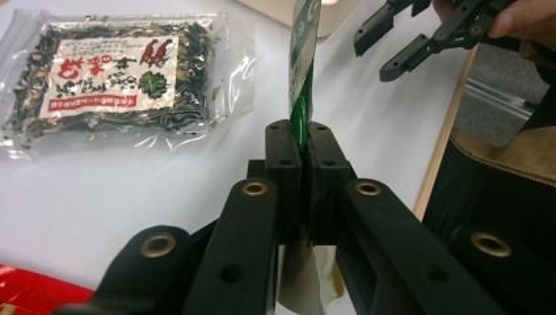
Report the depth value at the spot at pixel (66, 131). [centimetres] 24.5 cm, roughly.
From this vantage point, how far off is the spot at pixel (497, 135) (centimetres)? Around 109.3 cm.
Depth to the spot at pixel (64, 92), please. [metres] Maybe 0.264 m.
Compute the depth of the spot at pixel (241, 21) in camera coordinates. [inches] Approximately 13.4 in.
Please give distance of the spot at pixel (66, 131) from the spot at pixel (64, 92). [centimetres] roughly 4.6 cm
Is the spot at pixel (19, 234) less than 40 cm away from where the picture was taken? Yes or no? yes
